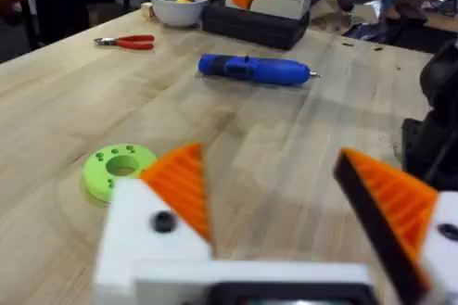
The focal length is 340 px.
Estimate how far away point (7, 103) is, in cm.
53.4
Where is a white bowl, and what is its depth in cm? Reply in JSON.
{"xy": [179, 4], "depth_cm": 79.8}
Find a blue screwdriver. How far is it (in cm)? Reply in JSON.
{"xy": [253, 68], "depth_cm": 61.5}
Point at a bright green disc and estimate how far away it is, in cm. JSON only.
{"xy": [120, 168], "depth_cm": 41.7}
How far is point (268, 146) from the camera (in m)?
0.479
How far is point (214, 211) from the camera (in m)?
0.377
